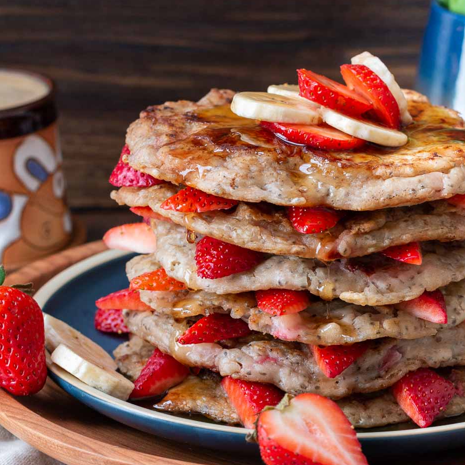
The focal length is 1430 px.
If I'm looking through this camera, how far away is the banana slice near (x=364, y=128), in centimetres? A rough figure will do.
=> 48 centimetres
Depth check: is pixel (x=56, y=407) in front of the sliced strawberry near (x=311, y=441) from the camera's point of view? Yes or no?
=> no
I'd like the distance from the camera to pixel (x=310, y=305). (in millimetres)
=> 487 millimetres
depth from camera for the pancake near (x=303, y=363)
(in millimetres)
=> 485 millimetres
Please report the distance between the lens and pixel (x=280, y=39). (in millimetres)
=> 789 millimetres
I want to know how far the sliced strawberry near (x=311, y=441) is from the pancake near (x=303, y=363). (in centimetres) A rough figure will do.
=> 6 centimetres
